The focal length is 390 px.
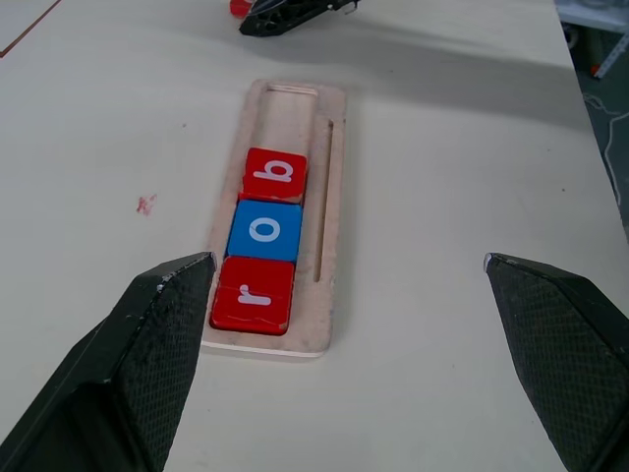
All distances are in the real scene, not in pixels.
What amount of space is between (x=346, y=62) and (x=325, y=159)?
0.093 meters

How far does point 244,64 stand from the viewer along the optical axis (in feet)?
0.814

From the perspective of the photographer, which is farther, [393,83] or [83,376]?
[393,83]

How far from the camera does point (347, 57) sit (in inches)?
10.35

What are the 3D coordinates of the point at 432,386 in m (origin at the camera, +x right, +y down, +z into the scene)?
(0.047, 0.060, 0.155)

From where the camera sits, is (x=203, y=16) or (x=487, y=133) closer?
(x=487, y=133)

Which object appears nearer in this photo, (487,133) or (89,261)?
(89,261)

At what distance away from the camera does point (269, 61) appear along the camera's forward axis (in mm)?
252

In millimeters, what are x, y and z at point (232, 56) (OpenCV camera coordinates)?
(-54, -119, 251)

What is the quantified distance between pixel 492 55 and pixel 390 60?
82 mm

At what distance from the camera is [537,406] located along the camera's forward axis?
0.081m

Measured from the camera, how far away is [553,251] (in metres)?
0.195

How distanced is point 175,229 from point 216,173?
3.8 cm

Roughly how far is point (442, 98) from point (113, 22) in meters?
0.226

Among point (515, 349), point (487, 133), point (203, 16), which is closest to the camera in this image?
point (515, 349)

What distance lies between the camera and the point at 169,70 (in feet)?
0.781

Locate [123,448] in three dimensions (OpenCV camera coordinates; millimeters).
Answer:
(-30, 33, 60)

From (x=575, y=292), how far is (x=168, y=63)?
251 millimetres

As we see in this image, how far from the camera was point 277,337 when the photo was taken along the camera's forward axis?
0.517ft

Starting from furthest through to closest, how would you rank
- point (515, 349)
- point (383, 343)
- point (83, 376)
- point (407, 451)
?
point (383, 343)
point (407, 451)
point (515, 349)
point (83, 376)

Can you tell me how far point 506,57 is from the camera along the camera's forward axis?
0.284 m

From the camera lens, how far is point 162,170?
19.8 centimetres

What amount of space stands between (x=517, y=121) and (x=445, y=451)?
20.4 centimetres
